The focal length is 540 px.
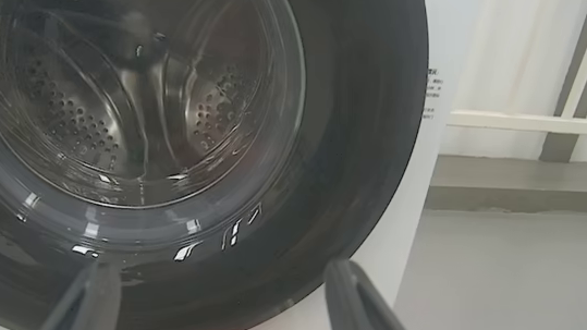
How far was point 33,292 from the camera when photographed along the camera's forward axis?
0.456 meters

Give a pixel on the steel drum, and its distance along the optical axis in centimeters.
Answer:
(124, 84), 48.5 centimeters

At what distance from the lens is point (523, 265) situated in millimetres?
1262

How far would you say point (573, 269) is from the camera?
1.275 m

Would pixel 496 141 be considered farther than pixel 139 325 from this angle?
Yes

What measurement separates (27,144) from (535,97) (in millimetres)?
1563

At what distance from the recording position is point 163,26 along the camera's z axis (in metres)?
0.464

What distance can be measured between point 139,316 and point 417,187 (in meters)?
0.296

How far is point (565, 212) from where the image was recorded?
5.188ft

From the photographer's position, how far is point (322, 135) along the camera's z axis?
474mm

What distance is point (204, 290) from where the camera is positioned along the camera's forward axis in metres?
0.492

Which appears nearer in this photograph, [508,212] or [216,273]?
[216,273]

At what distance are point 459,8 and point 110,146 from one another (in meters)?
0.338

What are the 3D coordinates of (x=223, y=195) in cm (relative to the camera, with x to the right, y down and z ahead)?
(-7.0, 3.2, 52.6)

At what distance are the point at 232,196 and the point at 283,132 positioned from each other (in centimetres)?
8.5

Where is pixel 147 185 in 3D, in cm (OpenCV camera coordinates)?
(-14.7, 2.2, 52.6)

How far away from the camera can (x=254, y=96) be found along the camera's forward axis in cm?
49.4
